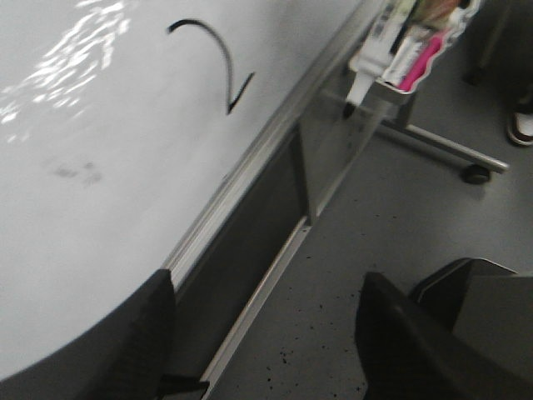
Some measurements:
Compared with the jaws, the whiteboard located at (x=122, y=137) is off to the left.
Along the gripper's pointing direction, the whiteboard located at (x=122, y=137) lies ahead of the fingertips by 0.141 m.
